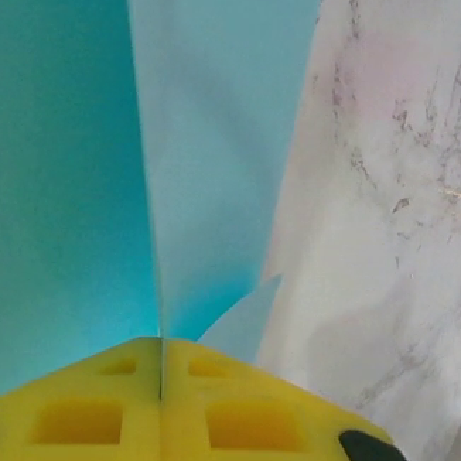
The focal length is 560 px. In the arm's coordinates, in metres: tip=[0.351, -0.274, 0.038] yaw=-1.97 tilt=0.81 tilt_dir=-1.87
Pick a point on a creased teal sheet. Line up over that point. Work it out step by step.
Creased teal sheet: at (50, 259)
Spot straight below the gripper: (67, 303)
Gap right in the image: about -0.003 m
Gap up in the image: about 0.012 m
Image right, in the arm's axes = (cos(yaw), sin(yaw)) = (cos(-1.97), sin(-1.97)) = (-0.389, -0.921)
Image up, in the arm's axes = (-sin(yaw), cos(yaw)) = (0.921, -0.389)
Move = gap right * image right + gap up * image up = -0.003 * (-0.389, -0.921) + 0.012 * (0.921, -0.389) = (0.012, -0.002) m
New position = tip + move = (0.351, -0.274) + (0.012, -0.002) = (0.363, -0.276) m
Distance to move = sqrt(0.012^2 + (-0.002)^2) = 0.012 m
Lined up to begin with (within 0.02 m)? 0.012 < 0.02, so yes
